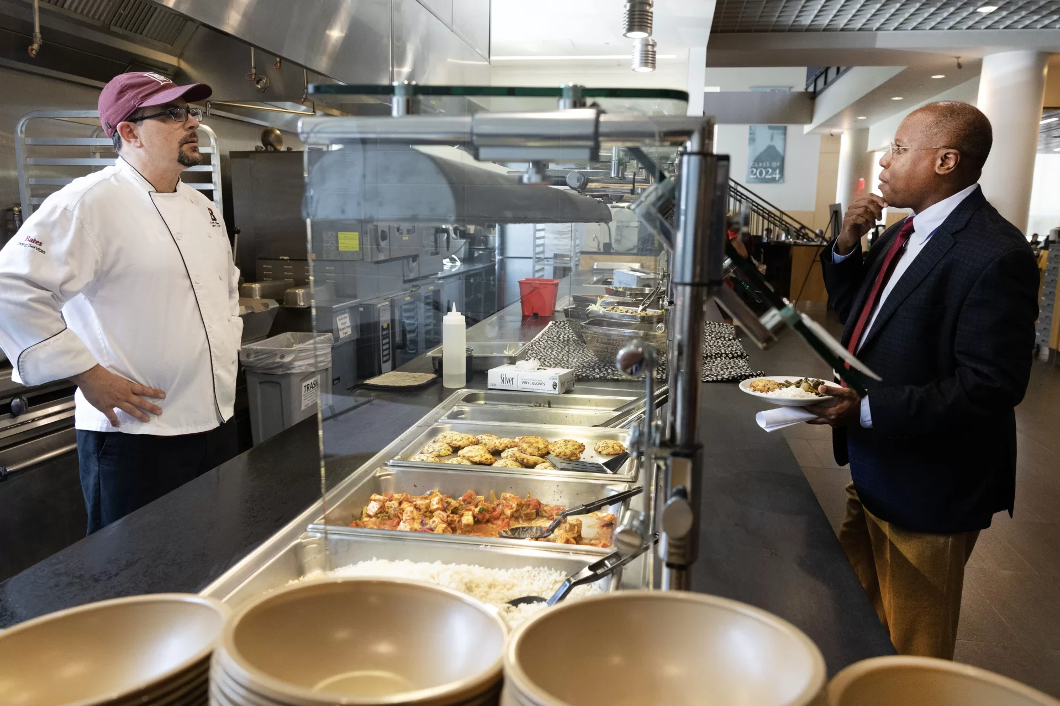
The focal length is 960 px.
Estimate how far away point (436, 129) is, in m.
1.040
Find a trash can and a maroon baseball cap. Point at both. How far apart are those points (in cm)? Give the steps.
Trash can: pixel (285, 380), depth ~ 310.7 cm
Maroon baseball cap: pixel (142, 95), depth ~ 204.4 cm
Offset across the image ~ 63.5 cm
Depth offset = 310.7 - 204.4 = 106.3 cm
Straight-line distance = sqrt(offset across the image**2 + depth offset**2) = sqrt(63.5**2 + 106.3**2) = 123.8 cm
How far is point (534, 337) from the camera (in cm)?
192.5
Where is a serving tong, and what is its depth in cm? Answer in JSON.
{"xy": [587, 574], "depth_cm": 117.8}
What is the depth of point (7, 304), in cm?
186.4
